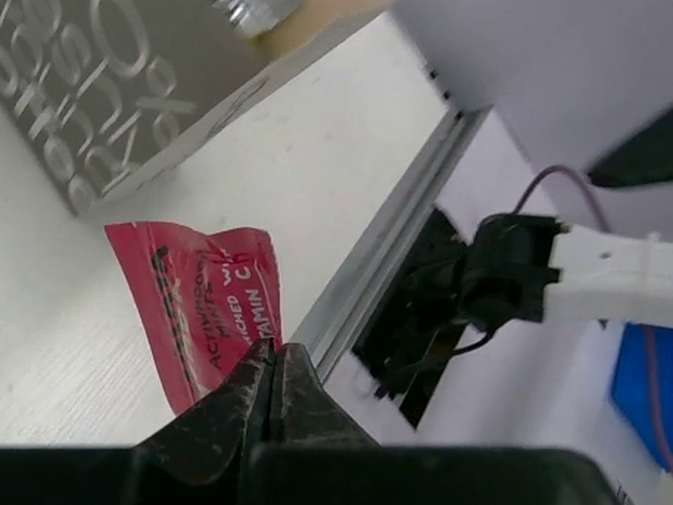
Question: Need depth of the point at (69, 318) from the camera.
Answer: about 35.4 centimetres

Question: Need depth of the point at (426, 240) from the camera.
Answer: about 59.7 centimetres

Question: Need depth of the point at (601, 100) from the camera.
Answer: about 66.2 centimetres

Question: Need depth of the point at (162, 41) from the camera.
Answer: about 23.3 centimetres

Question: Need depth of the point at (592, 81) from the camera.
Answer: about 65.3 centimetres

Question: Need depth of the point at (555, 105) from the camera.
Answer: about 68.9 centimetres

